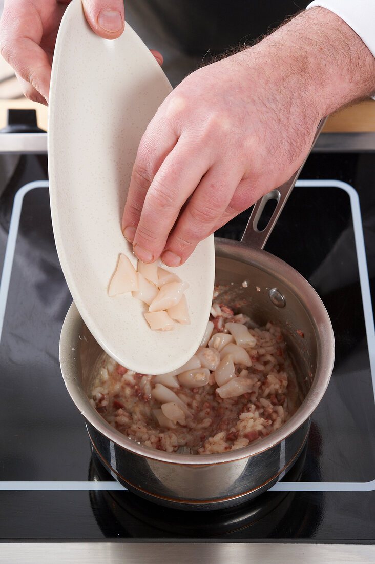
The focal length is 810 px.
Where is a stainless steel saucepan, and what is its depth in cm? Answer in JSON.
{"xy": [251, 459], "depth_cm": 45.1}
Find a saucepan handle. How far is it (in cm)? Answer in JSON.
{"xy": [280, 198], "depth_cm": 53.2}
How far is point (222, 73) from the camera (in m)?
0.461
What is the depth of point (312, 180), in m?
0.662
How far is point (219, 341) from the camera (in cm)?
56.0
